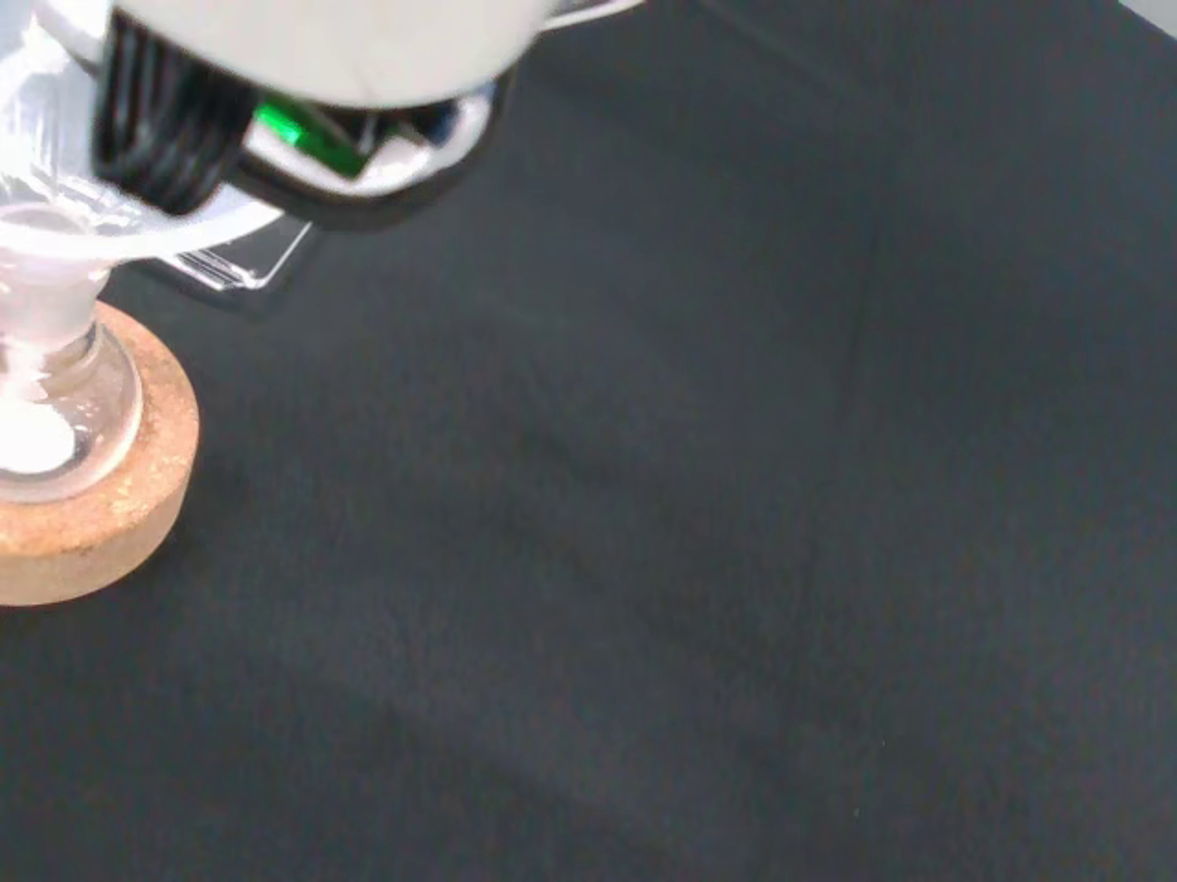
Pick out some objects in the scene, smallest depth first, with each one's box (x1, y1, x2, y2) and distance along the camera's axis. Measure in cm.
round-bottom glass flask: [0, 204, 142, 503]; 25.1 cm
clear plastic tray: [140, 215, 316, 318]; 34.9 cm

